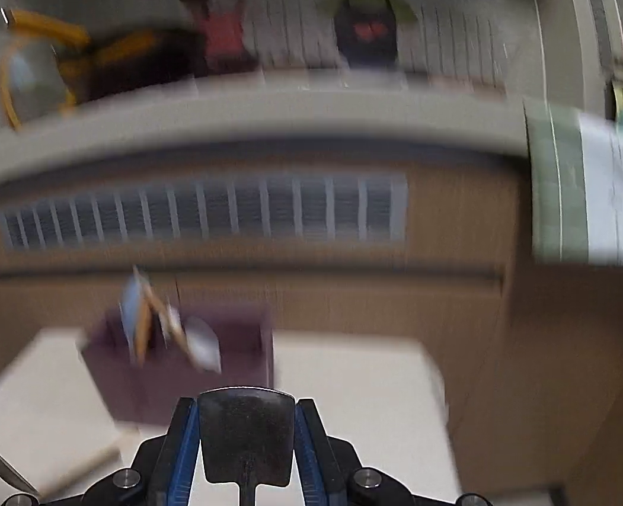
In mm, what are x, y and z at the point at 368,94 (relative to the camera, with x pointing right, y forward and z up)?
(63, 349, 163)

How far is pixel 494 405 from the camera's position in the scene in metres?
0.512

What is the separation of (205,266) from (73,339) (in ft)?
0.846

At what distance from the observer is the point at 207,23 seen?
31.80 inches

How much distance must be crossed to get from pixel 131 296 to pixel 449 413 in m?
0.497

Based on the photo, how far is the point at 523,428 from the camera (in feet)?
1.750

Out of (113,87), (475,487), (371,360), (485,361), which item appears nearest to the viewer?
(371,360)

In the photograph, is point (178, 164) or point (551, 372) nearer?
point (178, 164)

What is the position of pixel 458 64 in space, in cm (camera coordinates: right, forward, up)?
(41.1, 83.5, 51.6)

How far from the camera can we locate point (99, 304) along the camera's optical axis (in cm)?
46.8

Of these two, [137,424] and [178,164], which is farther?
[178,164]

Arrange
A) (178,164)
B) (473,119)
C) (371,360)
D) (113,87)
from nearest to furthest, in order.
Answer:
(473,119) < (178,164) < (371,360) < (113,87)

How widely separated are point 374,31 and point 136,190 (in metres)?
0.755

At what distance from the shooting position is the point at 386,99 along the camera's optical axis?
0.350 m

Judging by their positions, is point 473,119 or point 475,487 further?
point 475,487

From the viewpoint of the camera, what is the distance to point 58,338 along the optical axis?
46.5cm

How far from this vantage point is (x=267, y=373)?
296 millimetres

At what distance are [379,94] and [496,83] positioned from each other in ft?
2.442

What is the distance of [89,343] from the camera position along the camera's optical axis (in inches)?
11.80

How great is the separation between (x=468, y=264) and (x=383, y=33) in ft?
2.284

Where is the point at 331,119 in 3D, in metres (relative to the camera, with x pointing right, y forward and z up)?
(0.024, 0.359, 0.137)

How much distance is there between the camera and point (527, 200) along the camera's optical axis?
1.324ft

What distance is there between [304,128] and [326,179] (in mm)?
66
